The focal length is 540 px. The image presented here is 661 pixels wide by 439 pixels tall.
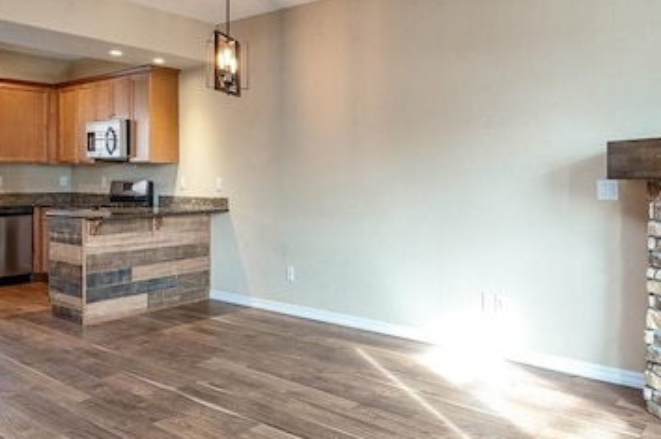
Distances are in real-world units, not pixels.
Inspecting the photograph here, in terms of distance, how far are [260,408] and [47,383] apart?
1.36m

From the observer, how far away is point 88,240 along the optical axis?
472cm

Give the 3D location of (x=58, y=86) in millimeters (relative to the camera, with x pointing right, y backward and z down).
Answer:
(-3266, -7004, -1628)

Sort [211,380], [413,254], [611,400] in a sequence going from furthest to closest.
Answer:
[413,254]
[211,380]
[611,400]

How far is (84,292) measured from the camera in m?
4.71

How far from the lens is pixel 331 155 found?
4.61m

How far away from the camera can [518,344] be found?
3.53m

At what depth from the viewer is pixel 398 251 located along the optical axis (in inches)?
165

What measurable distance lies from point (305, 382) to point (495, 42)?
8.30 feet

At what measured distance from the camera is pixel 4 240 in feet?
22.0

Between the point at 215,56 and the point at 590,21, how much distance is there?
246cm

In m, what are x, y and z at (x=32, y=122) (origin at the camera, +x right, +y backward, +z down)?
(-3.56, -7.00, -1.19)

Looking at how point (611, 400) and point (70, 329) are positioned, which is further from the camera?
point (70, 329)

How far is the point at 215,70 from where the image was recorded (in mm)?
3818

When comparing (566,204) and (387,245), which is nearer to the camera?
(566,204)

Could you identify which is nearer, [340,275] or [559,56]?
[559,56]

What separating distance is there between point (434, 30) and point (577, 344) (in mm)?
2385

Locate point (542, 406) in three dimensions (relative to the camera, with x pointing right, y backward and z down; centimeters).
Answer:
(115, -283, 101)

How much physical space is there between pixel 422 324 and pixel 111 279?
8.89 feet

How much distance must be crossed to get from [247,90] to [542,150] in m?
2.96

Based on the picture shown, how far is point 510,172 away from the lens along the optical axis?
138 inches

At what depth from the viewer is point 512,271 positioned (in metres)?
3.54

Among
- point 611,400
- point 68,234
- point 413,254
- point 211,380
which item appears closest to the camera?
point 611,400
